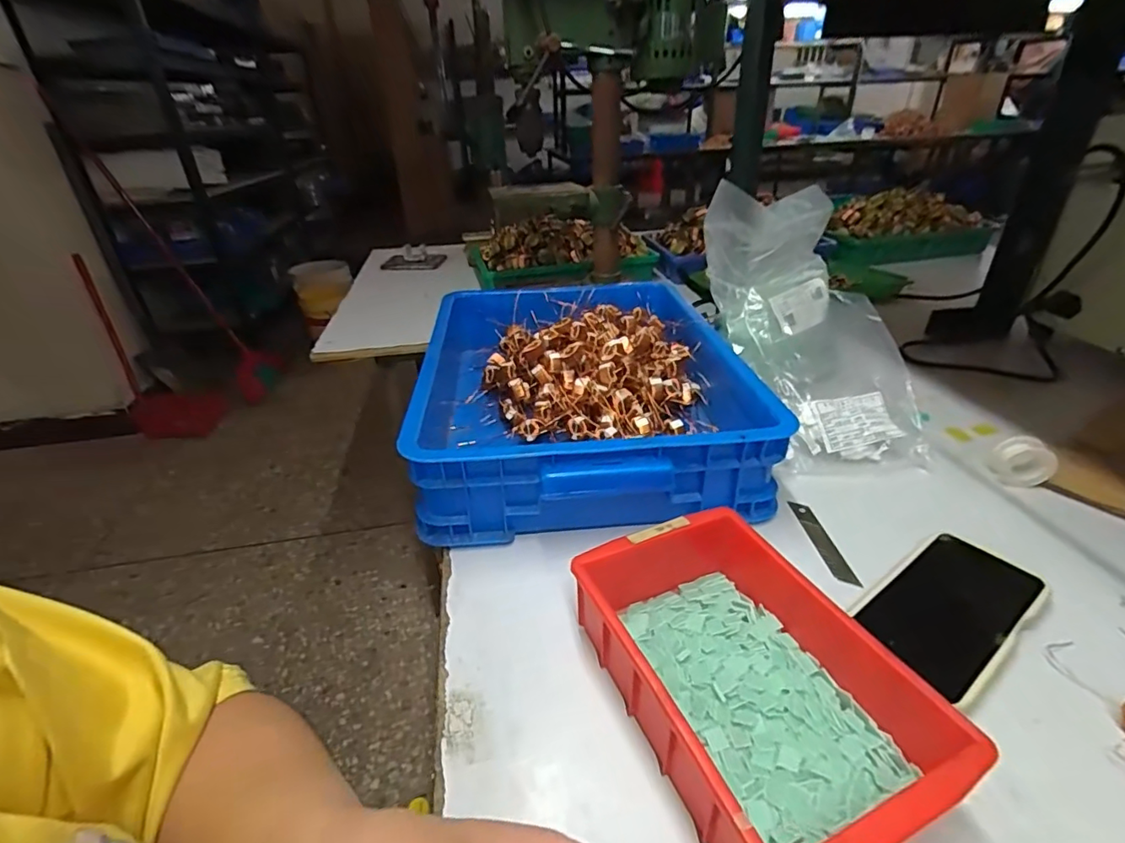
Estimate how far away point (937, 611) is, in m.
0.379
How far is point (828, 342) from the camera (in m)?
0.557
